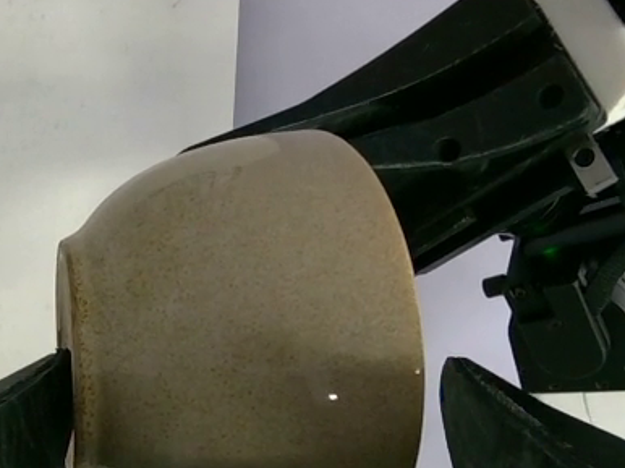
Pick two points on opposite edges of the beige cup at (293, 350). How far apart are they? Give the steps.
Physical span ≈ 6.9 cm
Endpoints: (74, 373), (420, 338)
Span in pixels = √((420 − 74)² + (373 − 338)²) = 348 px
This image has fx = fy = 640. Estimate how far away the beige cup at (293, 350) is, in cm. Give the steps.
Depth = focal length × physical span ÷ span in pixels = 640 × 6.9 ÷ 348 = 12.7 cm
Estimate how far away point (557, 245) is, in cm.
29.7
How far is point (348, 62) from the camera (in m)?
0.670
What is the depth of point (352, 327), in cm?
12.2
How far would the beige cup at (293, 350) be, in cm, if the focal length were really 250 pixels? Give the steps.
Depth = focal length × physical span ÷ span in pixels = 250 × 6.9 ÷ 348 = 5.0 cm
